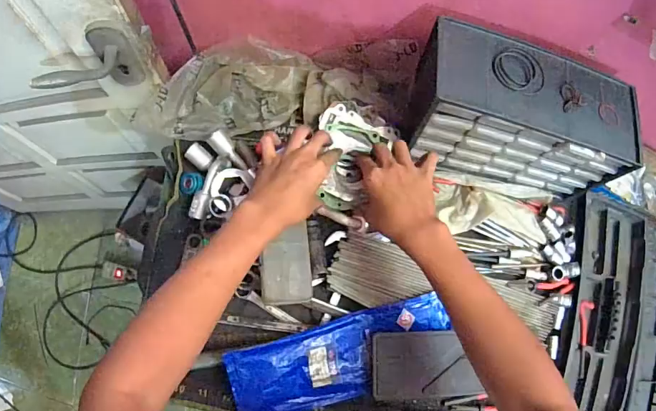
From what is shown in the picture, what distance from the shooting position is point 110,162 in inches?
38.63

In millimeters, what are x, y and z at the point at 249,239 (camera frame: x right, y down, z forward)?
(-81, 35, 453)

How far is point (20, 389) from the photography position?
3.760 ft

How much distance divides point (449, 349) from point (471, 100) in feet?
1.050

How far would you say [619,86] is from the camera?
1.634 feet

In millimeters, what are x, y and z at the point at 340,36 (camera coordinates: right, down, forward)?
(22, -248, 615)

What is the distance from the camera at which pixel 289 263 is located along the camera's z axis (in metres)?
0.568

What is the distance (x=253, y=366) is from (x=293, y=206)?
0.690ft

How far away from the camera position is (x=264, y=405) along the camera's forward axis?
1.710ft

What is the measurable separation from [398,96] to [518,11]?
0.219 m

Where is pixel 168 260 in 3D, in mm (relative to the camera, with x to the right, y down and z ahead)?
(-225, 73, 592)

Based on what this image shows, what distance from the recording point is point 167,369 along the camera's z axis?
1.115 ft

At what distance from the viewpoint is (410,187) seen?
1.679 feet

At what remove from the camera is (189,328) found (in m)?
0.374

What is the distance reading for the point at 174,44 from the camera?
2.143 ft
